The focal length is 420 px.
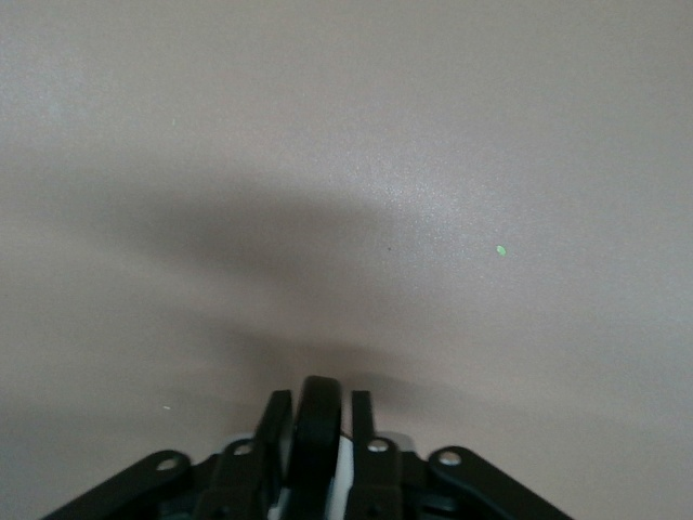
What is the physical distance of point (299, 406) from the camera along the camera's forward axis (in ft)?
0.49

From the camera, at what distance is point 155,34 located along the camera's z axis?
183 mm

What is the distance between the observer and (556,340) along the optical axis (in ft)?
0.66

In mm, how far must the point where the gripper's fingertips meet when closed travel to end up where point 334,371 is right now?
38

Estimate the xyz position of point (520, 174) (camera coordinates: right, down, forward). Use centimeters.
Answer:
(7.9, -4.0, 19.3)

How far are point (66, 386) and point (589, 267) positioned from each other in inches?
10.10

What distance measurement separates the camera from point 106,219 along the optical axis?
0.628 feet

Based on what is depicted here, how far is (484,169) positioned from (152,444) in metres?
0.21

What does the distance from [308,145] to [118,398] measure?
15.1 cm

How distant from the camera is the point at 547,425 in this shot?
206 mm

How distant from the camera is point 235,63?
18.5cm

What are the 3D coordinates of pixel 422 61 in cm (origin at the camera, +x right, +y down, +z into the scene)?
(3.3, -9.0, 18.7)

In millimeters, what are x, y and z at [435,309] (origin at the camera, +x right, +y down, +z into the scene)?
(41, 23, 199)

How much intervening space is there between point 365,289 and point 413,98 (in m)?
0.09

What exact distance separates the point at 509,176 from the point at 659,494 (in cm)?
17.9

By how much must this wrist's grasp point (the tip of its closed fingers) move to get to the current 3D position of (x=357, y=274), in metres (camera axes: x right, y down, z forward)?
(0.015, -0.054, 0.033)

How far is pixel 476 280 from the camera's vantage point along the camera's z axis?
0.20 meters

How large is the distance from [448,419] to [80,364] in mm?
179

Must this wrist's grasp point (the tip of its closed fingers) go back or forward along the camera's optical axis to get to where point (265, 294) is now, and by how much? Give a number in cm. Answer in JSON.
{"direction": "forward", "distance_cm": 3.3}

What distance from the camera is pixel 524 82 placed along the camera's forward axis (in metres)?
0.19

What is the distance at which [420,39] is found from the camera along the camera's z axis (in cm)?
18.6

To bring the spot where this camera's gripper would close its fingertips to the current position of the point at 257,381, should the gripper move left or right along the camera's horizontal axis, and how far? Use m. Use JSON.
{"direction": "left", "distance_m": 0.033}
